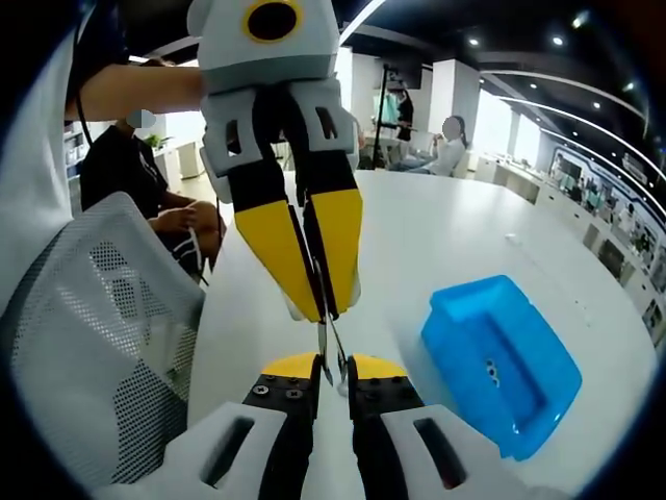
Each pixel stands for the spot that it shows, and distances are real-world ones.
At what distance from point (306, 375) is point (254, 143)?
0.333 ft

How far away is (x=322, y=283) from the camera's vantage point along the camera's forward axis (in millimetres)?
84

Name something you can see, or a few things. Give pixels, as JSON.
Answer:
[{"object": "thin metal tweezers", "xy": [324, 338]}]

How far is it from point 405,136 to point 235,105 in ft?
8.445

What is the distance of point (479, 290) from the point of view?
0.191 meters

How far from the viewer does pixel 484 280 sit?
0.191 meters

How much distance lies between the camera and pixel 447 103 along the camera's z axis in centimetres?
294.1

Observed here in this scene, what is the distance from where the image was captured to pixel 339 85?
0.103 metres

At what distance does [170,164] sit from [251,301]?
3.322 meters

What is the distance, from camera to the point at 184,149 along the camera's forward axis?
282.2 centimetres

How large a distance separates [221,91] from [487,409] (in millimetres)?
268

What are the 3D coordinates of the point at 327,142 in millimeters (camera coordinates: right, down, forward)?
(-4, -51, 91)

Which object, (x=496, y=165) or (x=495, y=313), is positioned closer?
(x=495, y=313)

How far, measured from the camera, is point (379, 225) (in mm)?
382

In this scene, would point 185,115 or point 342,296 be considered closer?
point 342,296

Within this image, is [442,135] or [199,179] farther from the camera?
[199,179]

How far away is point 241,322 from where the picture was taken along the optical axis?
20.1 centimetres

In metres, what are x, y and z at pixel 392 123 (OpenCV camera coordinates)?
(0.494, -1.129, 1.607)
